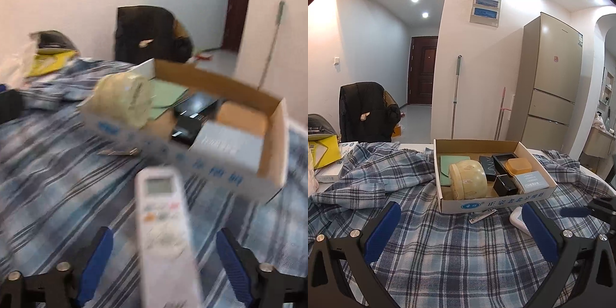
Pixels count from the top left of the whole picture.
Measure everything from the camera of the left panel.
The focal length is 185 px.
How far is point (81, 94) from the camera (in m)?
0.275
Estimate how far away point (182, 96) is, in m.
0.277
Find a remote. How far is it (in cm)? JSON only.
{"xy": [163, 245], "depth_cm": 11.0}
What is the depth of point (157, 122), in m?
0.239
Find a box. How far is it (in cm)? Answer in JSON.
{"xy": [273, 137], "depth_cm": 21.9}
